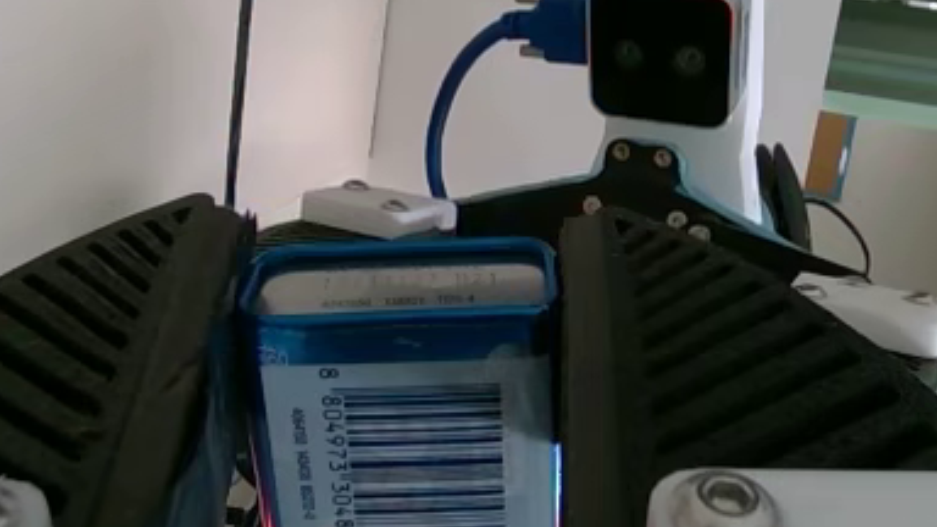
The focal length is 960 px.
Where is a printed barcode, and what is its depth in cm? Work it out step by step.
Position in the image: (425, 445)
Opposite edges: (350, 474), (504, 469)
Span in pixels = sqrt((504 - 350)**2 + (474 - 469)**2) = 154 px
Physical span ~ 1.8 cm
Distance = focal length * physical span / span in pixels = 960 * 1.8 / 154 = 11.2 cm
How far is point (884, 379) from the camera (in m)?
0.086
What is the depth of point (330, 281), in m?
0.112
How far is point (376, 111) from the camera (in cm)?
86.3
